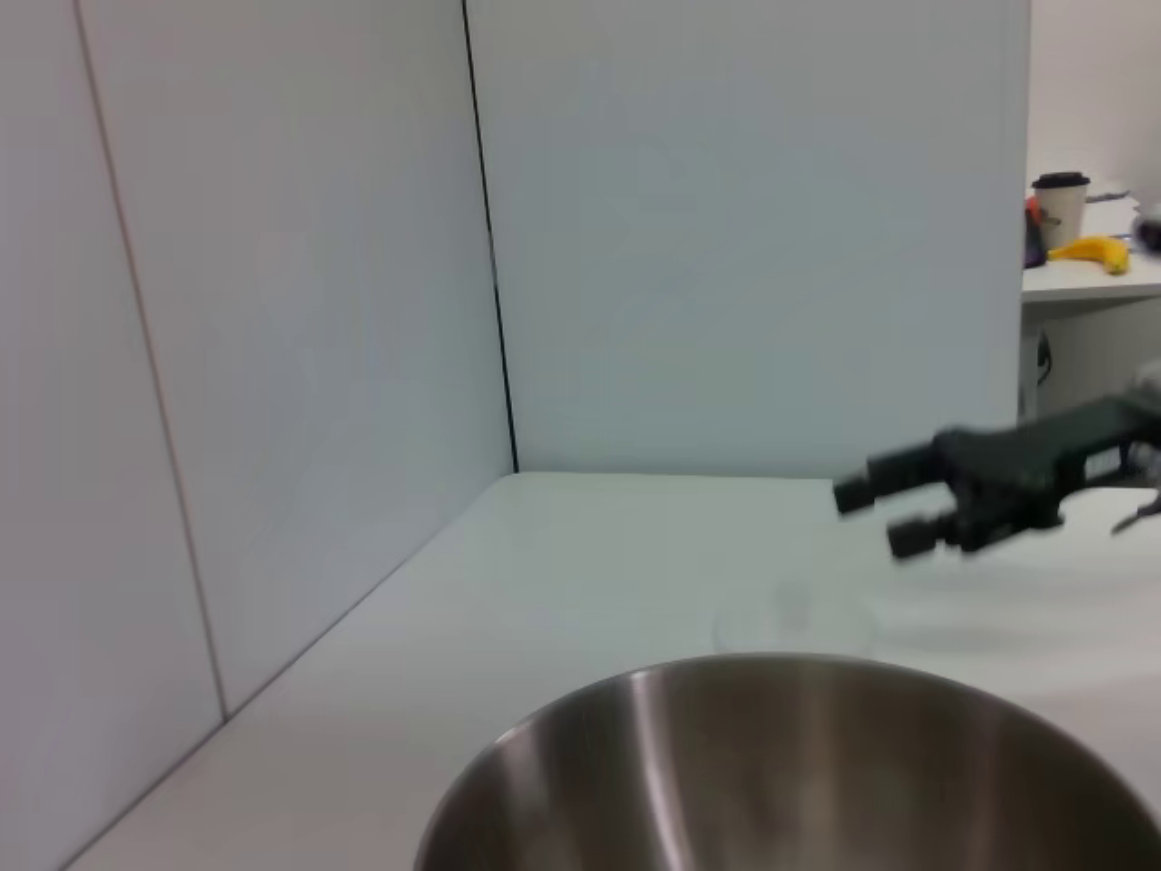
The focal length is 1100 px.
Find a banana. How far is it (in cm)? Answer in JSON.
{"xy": [1091, 254], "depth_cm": 174.9}
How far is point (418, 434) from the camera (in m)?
0.796
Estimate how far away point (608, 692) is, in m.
0.410
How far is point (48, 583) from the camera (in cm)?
47.4
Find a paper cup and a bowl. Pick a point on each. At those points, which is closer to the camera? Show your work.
Paper cup: at (1060, 205), depth ~ 181.8 cm
Bowl: at (779, 764), depth ~ 41.3 cm
Compare the depths: 41.3 < 181.8
Closer to the camera: bowl
